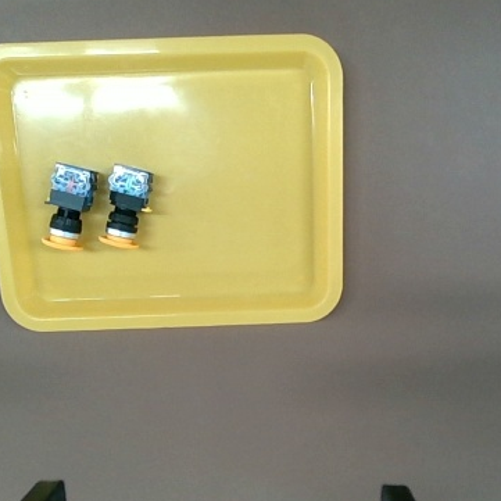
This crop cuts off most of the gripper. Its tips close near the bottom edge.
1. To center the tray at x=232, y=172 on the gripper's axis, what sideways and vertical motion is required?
It's 1.7 cm left and 14.2 cm up.
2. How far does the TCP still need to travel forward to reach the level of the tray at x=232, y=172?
38.1 cm in the pointing direction.
